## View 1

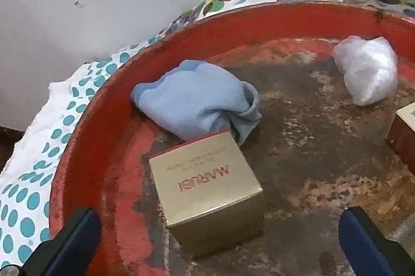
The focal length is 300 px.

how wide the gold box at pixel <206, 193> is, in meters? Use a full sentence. Edge to edge, the gold box at pixel <206, 193> spans 0.044 metres.
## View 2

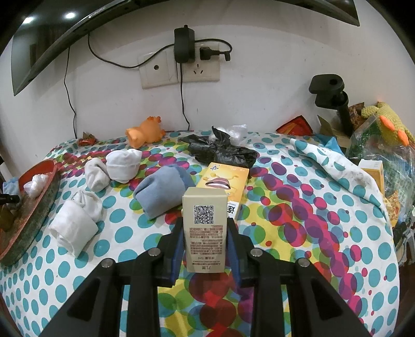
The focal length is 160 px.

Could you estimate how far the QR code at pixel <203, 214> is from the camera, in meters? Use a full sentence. The QR code at pixel <203, 214> sits 0.100 metres from the camera.
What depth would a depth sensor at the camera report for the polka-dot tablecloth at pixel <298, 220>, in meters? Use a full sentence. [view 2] From where the picture was taken, the polka-dot tablecloth at pixel <298, 220> is about 0.158 metres away.
